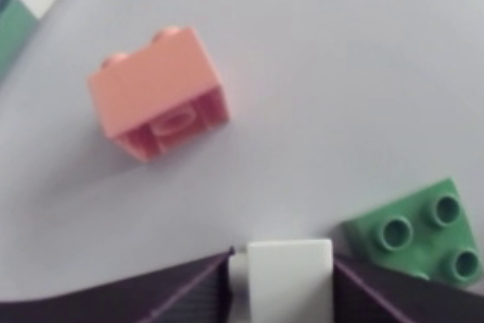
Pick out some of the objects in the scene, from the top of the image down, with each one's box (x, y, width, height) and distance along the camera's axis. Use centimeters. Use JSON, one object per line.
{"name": "orange toy brick", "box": [88, 28, 141, 134], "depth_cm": 9.2}
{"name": "green toy brick", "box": [343, 179, 141, 109], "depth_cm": 9.8}

